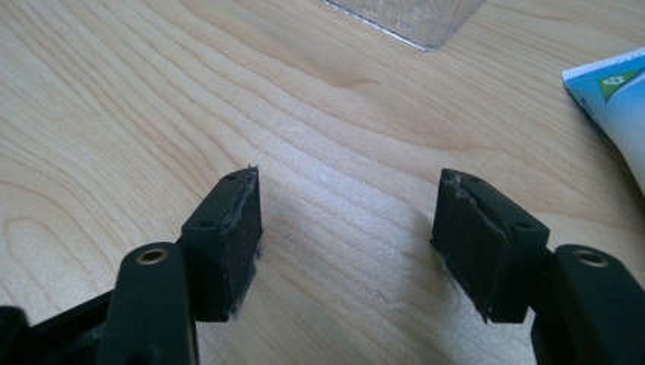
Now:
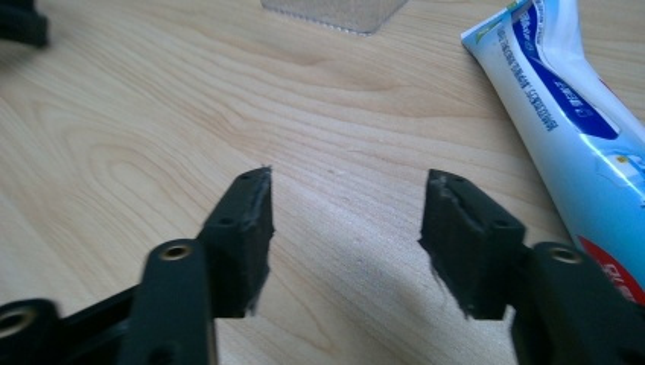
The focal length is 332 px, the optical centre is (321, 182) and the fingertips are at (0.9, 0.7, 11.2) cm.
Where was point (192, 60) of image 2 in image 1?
[165, 47]
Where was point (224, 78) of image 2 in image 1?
[212, 88]
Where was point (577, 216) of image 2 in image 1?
out of view
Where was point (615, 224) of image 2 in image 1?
out of view
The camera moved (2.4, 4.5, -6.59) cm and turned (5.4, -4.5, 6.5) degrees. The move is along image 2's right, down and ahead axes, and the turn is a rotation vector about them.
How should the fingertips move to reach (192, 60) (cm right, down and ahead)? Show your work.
Same point in image 1: (165, 47)
Lens distortion: small
Without the rotation = (165, 47) rotated by (-5.4, 4.5, -6.5) degrees = (188, 102)
Parallax in y = 102 − 60 = 42 px
Pixels from centre = 102 − 182 = -80 px
Depth = (focal length × move down − pixels from centre × move ahead) ÷ parallax = (332 × 4.5 − (-80) × (-6.59)) ÷ 42 = (1494 − 527.2) ÷ 42 = 966.8 ÷ 42 = 23.0 cm
Right of the camera = (x − centre x) × depth ÷ focal length = (192 − 321) × 23.0 ÷ 332 = -8.9 cm
Down from the camera = (y − centre y) × depth ÷ focal length = (60 − 182) × 23.0 ÷ 332 = -8.5 cm
From the fingertips = (right, down, depth) − fingertips = (-8.9, -8.5, 23.0) − (0.9, 0.7, 11.2) = (-9.8, -9.2, 11.8) cm
If I closed now, would that point be between the fingertips? no
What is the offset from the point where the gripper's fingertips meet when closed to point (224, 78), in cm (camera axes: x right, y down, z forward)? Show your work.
Same point in image 1: (212, 88)
Lens distortion: small
Without the rotation = (212, 88) rotated by (-5.4, 4.5, -6.5) degrees = (234, 134)
Parallax in y = 134 − 78 = 56 px
Pixels from centre = 134 − 182 = -48 px
Depth = (focal length × move down − pixels from centre × move ahead) ÷ parallax = (332 × 4.5 − (-48) × (-6.59)) ÷ 56 = (1494 − 316.32) ÷ 56 = 1177.68 ÷ 56 = 21.0 cm
Right of the camera = (x − centre x) × depth ÷ focal length = (224 − 321) × 21.0 ÷ 332 = -6.1 cm
Down from the camera = (y − centre y) × depth ÷ focal length = (78 − 182) × 21.0 ÷ 332 = -6.6 cm
From the fingertips = (right, down, depth) − fingertips = (-6.1, -6.6, 21.0) − (0.9, 0.7, 11.2) = (-7.0, -7.3, 9.8) cm
If I closed now, would that point be between the fingertips? no
